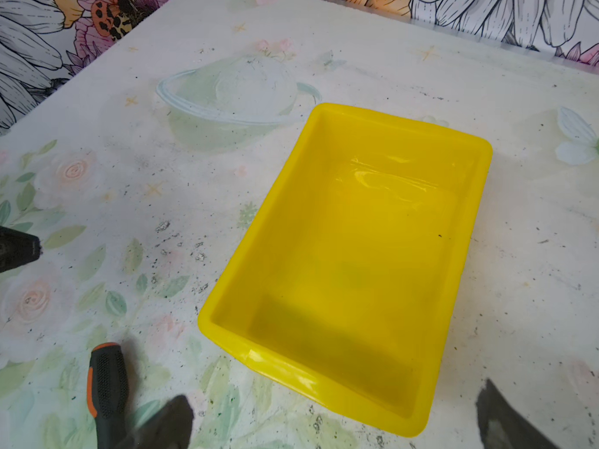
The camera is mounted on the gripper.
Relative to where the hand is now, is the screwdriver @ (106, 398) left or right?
Left
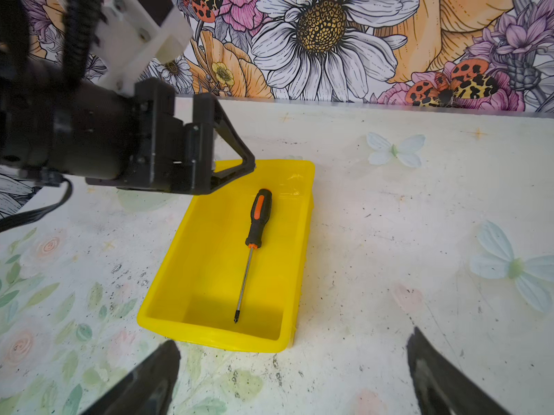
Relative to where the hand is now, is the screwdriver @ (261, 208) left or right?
Left
